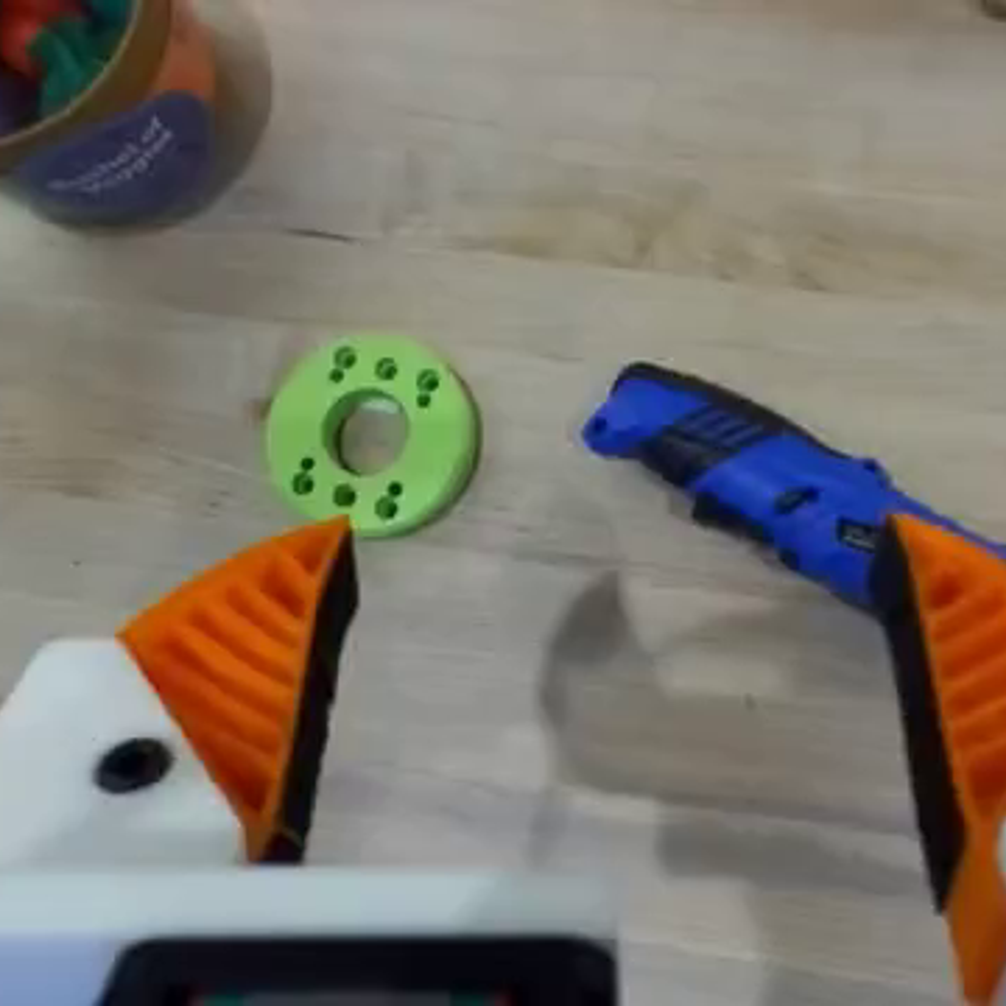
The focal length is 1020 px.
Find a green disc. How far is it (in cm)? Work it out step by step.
Position in the image: (370, 367)
Opposite edges: (266, 434), (476, 434)
Size in the image = 476 - 266 = 210 px
True size: about 9.1 cm
Depth = focal length * true size / size in the image = 1020 * 9.1 / 210 = 44.2 cm
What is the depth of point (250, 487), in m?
0.46
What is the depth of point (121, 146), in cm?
42.1
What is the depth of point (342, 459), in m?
0.45
